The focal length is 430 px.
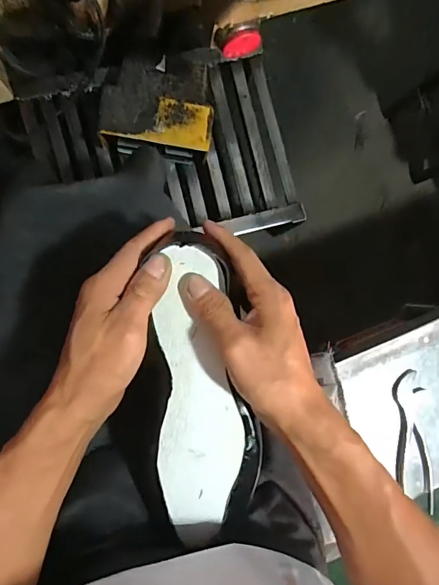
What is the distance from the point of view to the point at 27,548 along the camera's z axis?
0.978 ft

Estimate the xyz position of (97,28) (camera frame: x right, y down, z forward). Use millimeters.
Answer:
(-266, -574, 923)

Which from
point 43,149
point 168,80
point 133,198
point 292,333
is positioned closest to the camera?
point 292,333

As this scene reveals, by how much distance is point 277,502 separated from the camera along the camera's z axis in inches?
16.20

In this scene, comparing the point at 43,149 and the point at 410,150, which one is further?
the point at 410,150

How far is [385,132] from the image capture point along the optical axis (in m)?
1.328

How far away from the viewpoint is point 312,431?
0.951ft

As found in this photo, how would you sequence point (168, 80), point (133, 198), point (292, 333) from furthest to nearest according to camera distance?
point (168, 80) → point (133, 198) → point (292, 333)

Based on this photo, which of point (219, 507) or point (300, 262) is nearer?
point (219, 507)

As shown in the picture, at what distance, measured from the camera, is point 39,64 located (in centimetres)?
99.2

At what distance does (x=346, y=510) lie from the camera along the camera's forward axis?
11.59 inches

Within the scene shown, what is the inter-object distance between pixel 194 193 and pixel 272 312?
2.515 ft

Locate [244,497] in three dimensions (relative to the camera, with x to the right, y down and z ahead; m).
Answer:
(0.021, 0.173, 0.360)

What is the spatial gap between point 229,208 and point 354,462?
2.656ft

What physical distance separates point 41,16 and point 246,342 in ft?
3.399

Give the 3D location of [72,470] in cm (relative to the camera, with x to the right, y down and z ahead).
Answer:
(-11.0, 13.3, 31.8)

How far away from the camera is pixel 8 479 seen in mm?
285

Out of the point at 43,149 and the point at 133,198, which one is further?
the point at 43,149

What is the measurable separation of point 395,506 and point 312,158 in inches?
47.82

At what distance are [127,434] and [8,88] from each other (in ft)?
1.841

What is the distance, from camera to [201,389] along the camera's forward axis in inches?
13.53

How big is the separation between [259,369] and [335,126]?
4.037 feet

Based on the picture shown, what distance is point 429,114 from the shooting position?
1.236 m
